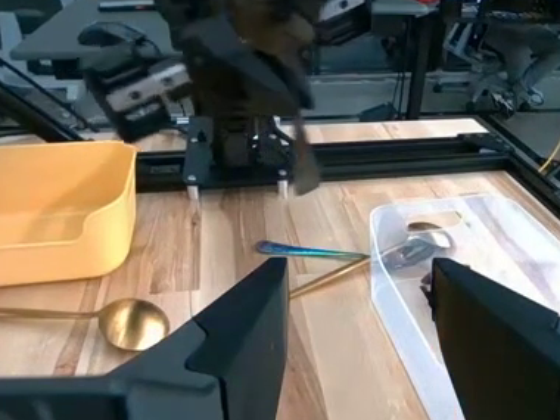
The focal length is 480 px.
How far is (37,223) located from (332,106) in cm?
271.6

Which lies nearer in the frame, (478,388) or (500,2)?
(478,388)

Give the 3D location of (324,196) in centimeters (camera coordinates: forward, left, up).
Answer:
(57.8, -5.6, 1.6)

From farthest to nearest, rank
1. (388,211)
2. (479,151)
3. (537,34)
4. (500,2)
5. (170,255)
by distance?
(537,34)
(500,2)
(479,151)
(388,211)
(170,255)

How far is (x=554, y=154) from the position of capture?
7.897ft

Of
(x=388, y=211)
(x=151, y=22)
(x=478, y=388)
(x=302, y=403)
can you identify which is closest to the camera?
(x=478, y=388)

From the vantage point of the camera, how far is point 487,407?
77mm

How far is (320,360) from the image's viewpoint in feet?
1.221

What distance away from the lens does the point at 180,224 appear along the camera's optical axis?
53.3cm

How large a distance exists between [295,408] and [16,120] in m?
0.419

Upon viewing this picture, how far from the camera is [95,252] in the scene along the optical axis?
43.8cm

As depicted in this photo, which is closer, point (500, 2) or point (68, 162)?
point (68, 162)

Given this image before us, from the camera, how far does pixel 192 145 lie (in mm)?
636

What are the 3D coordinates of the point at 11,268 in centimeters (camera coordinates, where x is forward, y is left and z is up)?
(43.1, 22.9, -5.0)

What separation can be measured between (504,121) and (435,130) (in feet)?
8.512

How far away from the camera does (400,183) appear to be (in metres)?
0.604

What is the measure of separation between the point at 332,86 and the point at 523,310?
348.9cm

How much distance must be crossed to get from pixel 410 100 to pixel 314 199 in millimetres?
2244

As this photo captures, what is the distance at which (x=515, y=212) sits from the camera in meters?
0.535

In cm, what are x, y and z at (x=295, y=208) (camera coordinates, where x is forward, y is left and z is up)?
(55.6, -1.9, 0.2)

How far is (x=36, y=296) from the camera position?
438mm

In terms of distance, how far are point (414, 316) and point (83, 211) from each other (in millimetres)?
369

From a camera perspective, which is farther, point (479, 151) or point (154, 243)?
point (479, 151)
